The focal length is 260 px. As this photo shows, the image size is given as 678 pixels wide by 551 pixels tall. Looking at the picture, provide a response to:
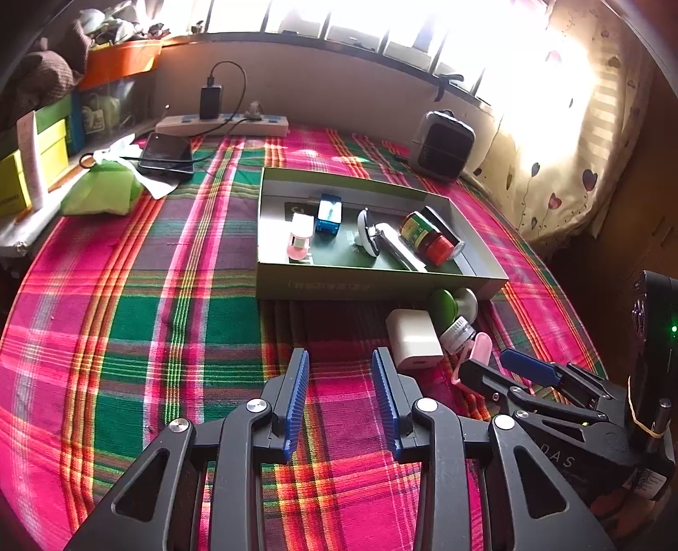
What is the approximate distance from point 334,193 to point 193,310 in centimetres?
19.6

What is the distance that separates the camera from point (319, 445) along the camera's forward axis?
0.126 m

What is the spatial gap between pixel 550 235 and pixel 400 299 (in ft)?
2.151

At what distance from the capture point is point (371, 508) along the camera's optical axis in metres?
0.106

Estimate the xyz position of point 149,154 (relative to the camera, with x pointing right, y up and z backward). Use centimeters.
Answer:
(-23.5, 16.6, -23.0)

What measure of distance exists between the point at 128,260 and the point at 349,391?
203mm

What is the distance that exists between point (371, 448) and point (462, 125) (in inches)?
20.72

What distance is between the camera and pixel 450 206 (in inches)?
12.25

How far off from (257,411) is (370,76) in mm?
664

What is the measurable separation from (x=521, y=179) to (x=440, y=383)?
658 millimetres

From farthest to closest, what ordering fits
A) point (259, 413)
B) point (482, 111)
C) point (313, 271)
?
point (482, 111) > point (313, 271) > point (259, 413)

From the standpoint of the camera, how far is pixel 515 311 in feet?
0.840

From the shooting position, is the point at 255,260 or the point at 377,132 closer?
the point at 255,260

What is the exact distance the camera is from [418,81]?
0.468m

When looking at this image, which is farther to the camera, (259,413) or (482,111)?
(482,111)

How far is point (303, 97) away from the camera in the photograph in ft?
1.574

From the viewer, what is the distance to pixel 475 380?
142 millimetres

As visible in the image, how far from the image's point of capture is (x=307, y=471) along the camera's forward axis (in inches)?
4.52

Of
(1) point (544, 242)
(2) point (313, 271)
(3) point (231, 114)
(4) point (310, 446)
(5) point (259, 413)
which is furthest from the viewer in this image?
(1) point (544, 242)

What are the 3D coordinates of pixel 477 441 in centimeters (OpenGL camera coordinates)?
(4.3, -4.7, -6.1)

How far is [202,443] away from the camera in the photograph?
0.062 metres

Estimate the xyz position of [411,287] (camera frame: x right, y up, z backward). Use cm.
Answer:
(5.8, 0.1, -20.0)

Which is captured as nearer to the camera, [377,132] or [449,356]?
[449,356]
